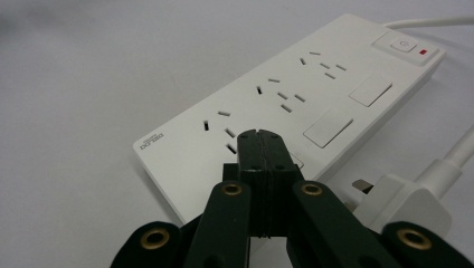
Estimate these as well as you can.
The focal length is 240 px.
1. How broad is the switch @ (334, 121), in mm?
13 millimetres
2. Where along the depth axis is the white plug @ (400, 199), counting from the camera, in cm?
9.4 centimetres
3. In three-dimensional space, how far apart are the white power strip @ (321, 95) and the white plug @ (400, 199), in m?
0.078 metres
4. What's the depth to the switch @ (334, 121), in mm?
139 millimetres
